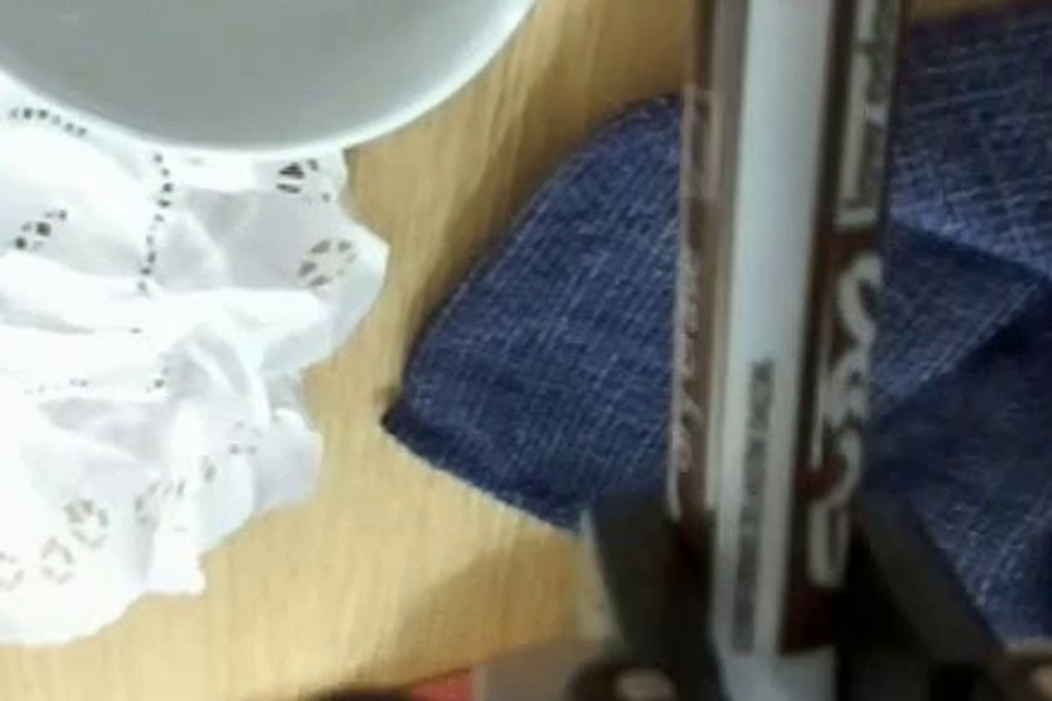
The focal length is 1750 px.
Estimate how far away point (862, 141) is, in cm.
13.9
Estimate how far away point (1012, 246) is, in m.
0.356
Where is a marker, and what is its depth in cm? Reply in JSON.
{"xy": [766, 151], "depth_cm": 13.9}
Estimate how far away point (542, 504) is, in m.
0.452
